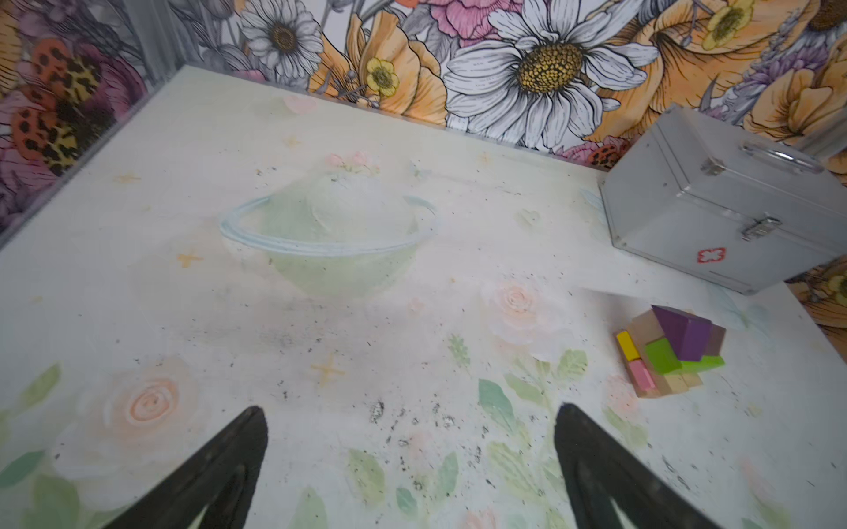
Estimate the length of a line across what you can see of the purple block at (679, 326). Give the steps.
Physical span ≈ 3.7 cm
Edge pixels: (672, 348), (684, 312)
Span in the image = √((684 − 672)² + (348 − 312)²) = 38 px
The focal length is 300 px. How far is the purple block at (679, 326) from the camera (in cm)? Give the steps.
Distance from the camera = focal length × physical span / span in the image = 300 × 3.7 / 38 = 29.2 cm
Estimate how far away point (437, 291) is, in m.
0.36
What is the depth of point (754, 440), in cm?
35.4
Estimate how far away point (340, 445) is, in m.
0.26
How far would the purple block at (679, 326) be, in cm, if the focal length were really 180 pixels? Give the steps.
Distance from the camera = focal length × physical span / span in the image = 180 × 3.7 / 38 = 17.5 cm
